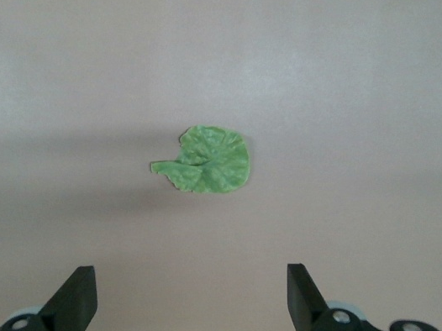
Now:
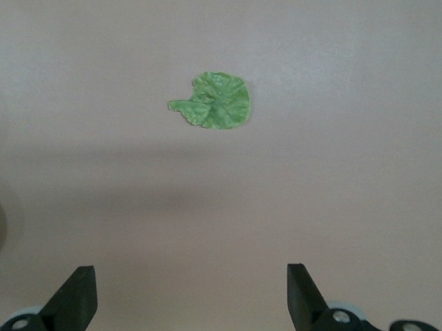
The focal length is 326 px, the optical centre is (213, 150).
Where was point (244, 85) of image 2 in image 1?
[242, 142]
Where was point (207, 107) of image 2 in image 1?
[199, 169]
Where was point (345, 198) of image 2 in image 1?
[362, 266]
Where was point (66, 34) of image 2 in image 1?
[19, 82]
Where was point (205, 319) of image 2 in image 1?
out of view
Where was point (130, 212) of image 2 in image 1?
[107, 294]
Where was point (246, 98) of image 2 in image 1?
[245, 157]
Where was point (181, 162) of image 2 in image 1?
[168, 233]
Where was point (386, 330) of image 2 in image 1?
on the gripper
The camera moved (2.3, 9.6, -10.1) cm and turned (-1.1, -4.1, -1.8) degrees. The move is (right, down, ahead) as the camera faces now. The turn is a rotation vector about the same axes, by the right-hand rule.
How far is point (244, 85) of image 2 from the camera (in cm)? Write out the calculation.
Same point in image 1: (242, 142)
Lens distortion: small
Corrected for the turn = (242, 142) rotated by (1.1, 4.1, 1.8) degrees = (266, 137)
Shift in y = 137 - 85 = 52 px
Pixels from centre = 137 - 150 = -13 px
Depth = (focal length * move down - pixels from centre * move ahead) / shift = (326 * 9.6 - (-13) * (-10.1)) / 52 = (3129.6 - 131.3) / 52 = 2998.3 / 52 = 57.7 cm
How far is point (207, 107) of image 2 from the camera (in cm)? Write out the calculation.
Same point in image 1: (199, 169)
Lens distortion: small
Corrected for the turn = (199, 169) rotated by (1.1, 4.1, 1.8) degrees = (222, 163)
Shift in y = 163 - 107 = 56 px
Pixels from centre = 163 - 150 = 13 px
Depth = (focal length * move down - pixels from centre * move ahead) / shift = (326 * 9.6 - 13 * (-10.1)) / 56 = (3129.6 - (-131.3)) / 56 = 3260.9 / 56 = 58.2 cm
